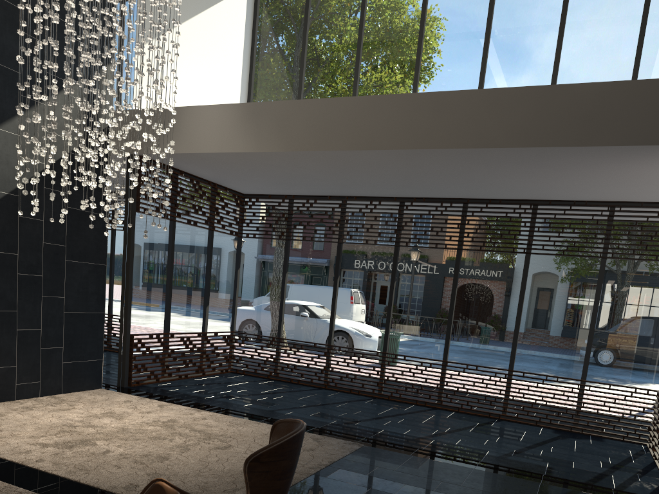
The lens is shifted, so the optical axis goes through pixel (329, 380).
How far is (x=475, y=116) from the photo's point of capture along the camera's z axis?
491 cm

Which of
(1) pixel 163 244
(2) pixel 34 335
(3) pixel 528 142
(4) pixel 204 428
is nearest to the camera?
(3) pixel 528 142

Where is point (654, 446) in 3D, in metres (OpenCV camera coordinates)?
(3.49, 0.71, 5.96)

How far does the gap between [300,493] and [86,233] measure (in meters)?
4.16

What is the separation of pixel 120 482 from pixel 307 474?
1.36 m

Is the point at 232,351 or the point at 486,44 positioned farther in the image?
the point at 232,351

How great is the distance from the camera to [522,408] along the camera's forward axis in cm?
713

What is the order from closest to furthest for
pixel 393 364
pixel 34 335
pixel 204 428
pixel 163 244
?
1. pixel 204 428
2. pixel 34 335
3. pixel 163 244
4. pixel 393 364

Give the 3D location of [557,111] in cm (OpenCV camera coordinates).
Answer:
(191, -225, 464)

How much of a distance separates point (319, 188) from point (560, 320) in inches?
141

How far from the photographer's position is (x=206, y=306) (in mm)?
8199

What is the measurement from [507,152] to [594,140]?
72cm

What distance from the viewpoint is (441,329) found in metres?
7.55

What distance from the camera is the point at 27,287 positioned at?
561cm

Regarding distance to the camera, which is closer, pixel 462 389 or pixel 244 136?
pixel 244 136

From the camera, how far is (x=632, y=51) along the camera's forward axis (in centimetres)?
633

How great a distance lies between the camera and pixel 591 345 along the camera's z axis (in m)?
6.78

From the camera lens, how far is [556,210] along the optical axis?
674 cm

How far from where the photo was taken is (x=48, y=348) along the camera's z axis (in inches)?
234

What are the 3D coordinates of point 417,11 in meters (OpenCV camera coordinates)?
(1.15, -4.84, 7.28)

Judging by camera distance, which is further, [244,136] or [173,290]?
[173,290]

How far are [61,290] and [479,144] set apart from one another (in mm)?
4494

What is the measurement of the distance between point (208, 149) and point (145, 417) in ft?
9.85
